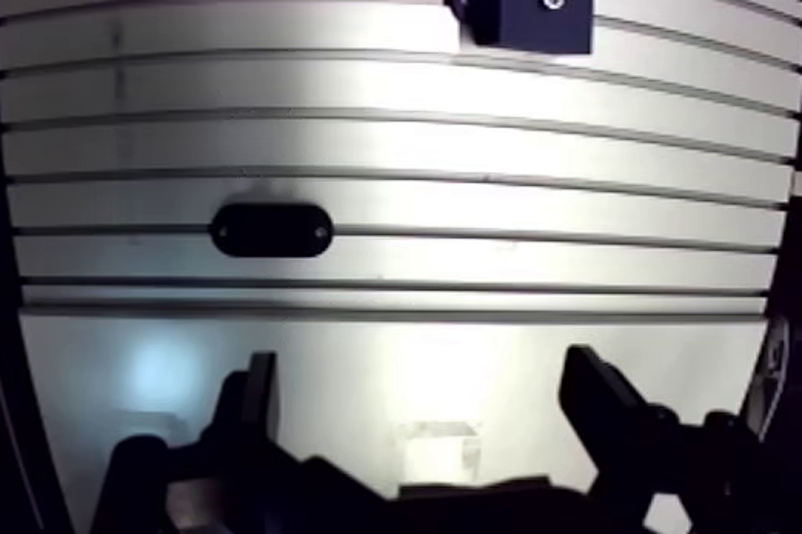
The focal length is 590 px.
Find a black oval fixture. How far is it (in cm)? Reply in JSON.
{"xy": [259, 230], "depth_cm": 49.4}
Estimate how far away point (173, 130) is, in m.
0.47
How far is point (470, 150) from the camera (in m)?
0.48
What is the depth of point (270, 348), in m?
0.54
